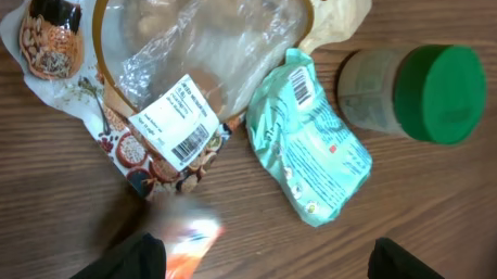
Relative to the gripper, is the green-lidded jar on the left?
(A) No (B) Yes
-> A
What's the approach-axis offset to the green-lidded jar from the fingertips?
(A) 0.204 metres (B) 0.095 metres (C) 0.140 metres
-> C
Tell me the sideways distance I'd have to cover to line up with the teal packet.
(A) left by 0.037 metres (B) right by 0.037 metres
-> B
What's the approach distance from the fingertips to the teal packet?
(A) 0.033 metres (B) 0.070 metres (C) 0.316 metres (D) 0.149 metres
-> D
